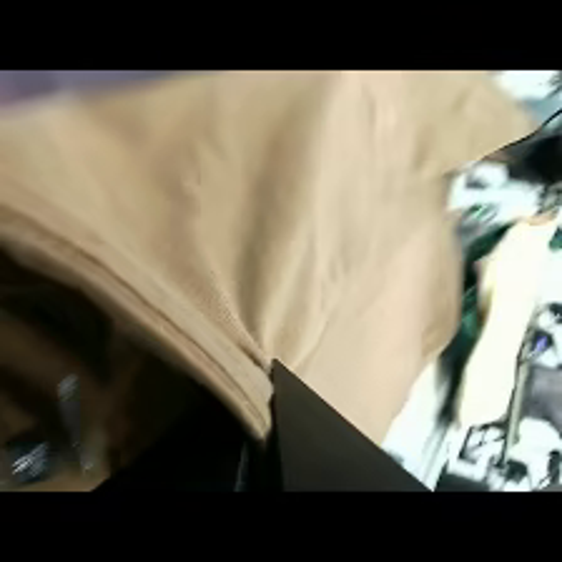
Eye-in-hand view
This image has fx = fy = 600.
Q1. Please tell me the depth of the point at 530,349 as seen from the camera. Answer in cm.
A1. around 301.6 centimetres

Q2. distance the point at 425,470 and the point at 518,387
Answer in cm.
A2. around 241.6 centimetres

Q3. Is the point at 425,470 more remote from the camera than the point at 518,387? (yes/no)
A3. no

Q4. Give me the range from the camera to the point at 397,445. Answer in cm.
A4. around 72.9 centimetres

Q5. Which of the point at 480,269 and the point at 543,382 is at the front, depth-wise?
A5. the point at 480,269

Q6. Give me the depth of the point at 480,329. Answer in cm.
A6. around 86.4 centimetres

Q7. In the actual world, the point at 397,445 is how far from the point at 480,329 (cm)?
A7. around 24.0 centimetres

